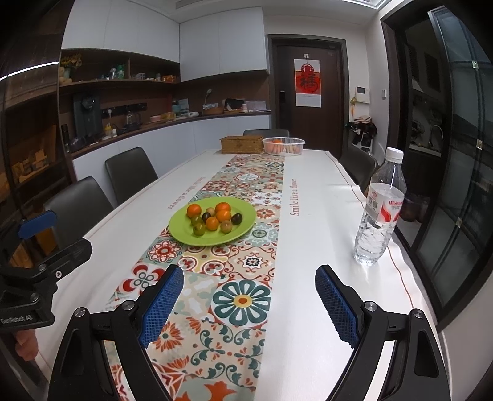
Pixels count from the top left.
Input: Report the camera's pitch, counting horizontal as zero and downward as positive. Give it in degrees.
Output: 27
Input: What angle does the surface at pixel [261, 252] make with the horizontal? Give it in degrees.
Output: 0
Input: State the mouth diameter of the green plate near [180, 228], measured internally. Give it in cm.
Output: 19.6
